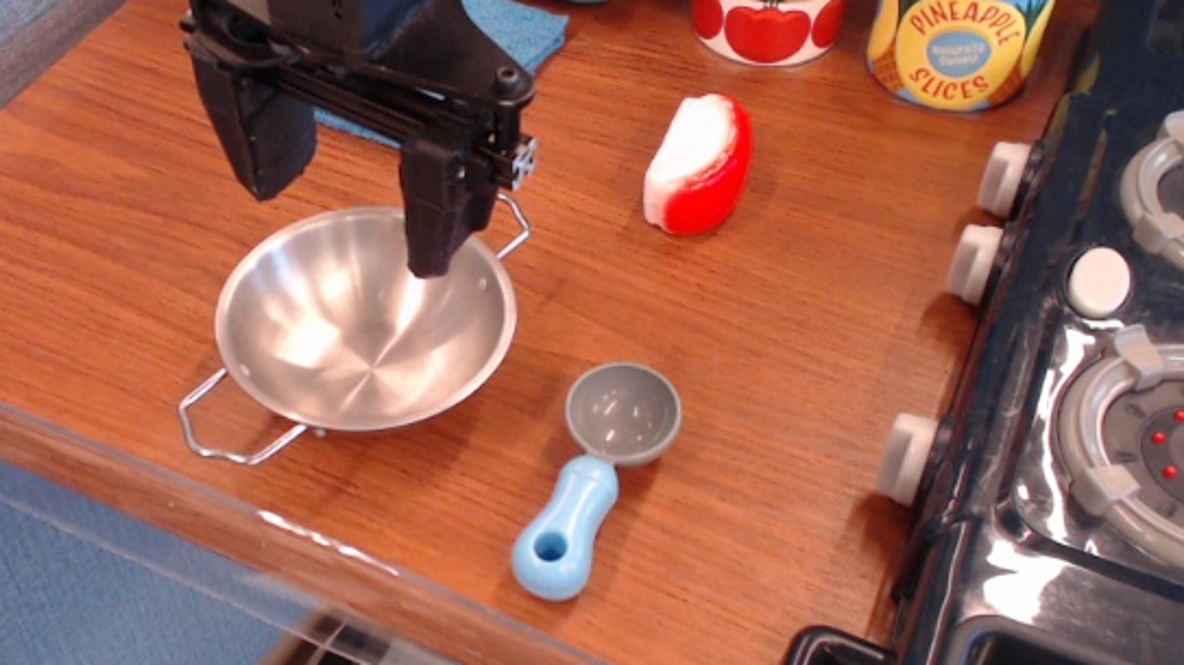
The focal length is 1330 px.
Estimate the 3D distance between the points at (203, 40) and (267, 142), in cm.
3.5
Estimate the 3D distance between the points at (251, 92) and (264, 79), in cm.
0.5
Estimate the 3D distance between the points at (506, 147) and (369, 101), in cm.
3.7
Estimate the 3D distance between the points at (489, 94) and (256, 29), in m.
0.077
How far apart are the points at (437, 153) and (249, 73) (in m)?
0.059
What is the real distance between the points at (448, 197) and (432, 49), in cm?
3.4
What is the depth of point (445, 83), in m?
0.293
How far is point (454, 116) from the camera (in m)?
0.302
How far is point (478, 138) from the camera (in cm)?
30.7
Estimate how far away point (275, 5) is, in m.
0.302
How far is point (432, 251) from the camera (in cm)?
32.9
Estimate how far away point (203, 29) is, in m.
0.329
